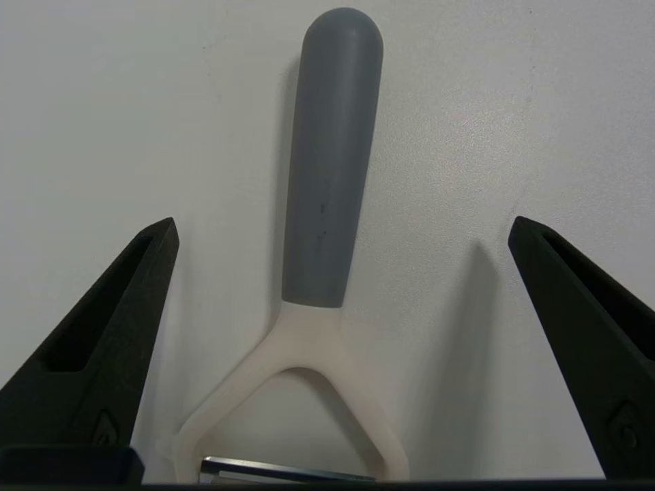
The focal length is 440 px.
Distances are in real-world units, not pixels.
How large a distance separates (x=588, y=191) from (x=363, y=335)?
88 mm

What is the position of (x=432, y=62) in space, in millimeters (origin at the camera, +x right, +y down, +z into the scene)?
(35, -61, 149)

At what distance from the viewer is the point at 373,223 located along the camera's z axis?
0.143 m

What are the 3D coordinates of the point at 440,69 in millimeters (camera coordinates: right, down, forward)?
(38, -59, 149)

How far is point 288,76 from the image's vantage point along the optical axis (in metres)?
0.147

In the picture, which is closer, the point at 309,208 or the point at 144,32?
the point at 309,208

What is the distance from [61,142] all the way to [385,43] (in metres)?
0.113

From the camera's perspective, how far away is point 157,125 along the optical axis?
14.4 centimetres

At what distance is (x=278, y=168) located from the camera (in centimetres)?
14.4

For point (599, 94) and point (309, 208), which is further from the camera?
point (599, 94)

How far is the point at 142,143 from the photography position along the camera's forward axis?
0.143m

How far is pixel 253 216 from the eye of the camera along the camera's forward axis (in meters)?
0.142

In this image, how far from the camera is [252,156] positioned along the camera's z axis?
14.4cm

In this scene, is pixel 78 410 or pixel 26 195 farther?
pixel 26 195

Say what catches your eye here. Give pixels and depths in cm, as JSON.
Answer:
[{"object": "peeler", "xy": [329, 171], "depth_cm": 12.3}]

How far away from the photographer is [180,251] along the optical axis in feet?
0.460

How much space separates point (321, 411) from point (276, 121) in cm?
9.4

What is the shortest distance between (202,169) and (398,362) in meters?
0.088
